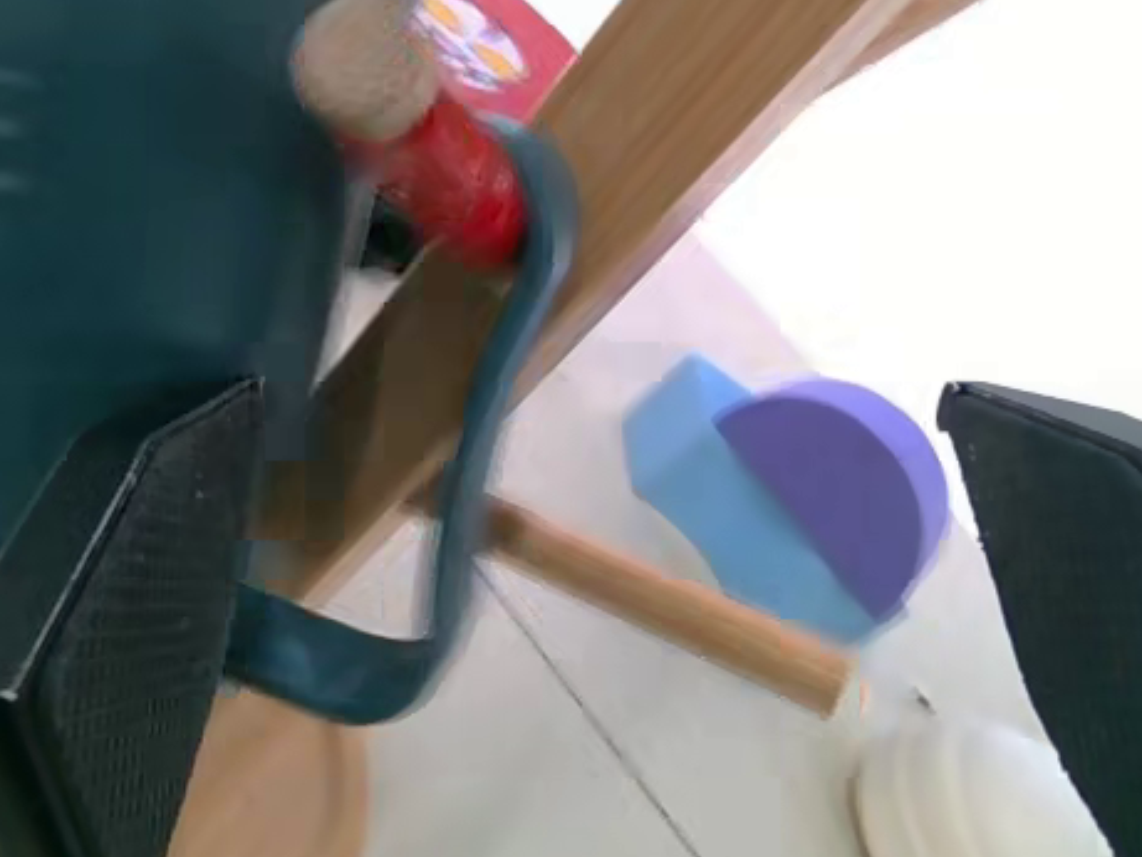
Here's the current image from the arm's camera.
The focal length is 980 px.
What's the actual width across the red-sleeved peg? Report lengths in cm. Reply in plain English. Width-wise, the red-sleeved peg comes in at 1.1cm.
How far off is the red-sleeved peg from whoever took this picture? Report lengths in cm. Reply in plain English. Judging by eye, the red-sleeved peg is 8.7cm from the camera.
